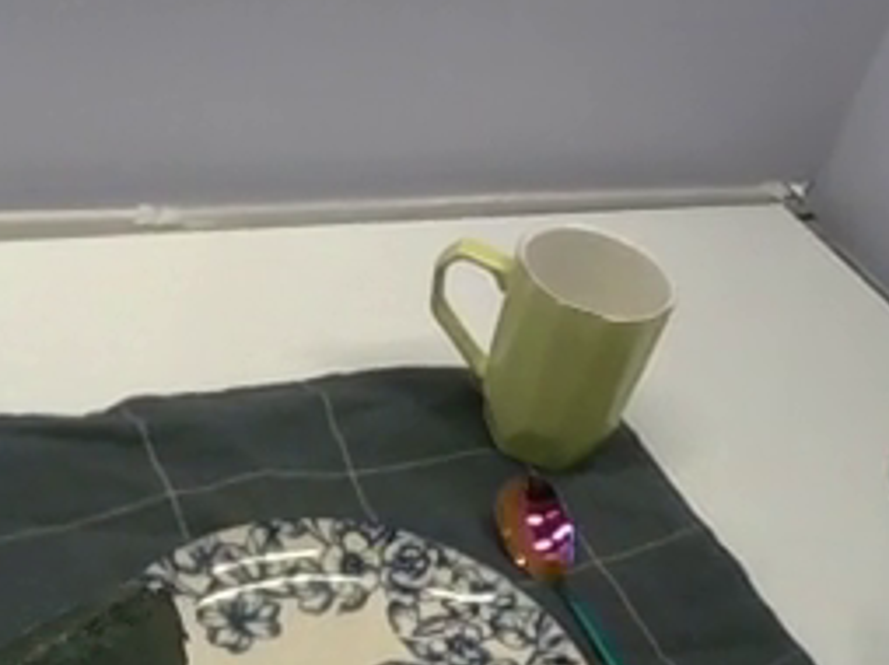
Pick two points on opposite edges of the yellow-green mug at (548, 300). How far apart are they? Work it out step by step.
Actual size ≈ 11.2 cm
Opposite edges: (488, 426), (582, 230)
Apparent size = √((582 − 488)² + (426 − 230)²) = 217 px
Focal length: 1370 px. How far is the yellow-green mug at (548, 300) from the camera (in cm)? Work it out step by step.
Depth = focal length × actual size / apparent size = 1370 × 11.2 / 217 = 70.7 cm
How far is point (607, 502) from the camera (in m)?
0.72
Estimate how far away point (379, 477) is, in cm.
67.1
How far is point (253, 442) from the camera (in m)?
0.65
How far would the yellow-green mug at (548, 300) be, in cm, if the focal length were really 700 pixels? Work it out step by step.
Depth = focal length × actual size / apparent size = 700 × 11.2 / 217 = 36.1 cm
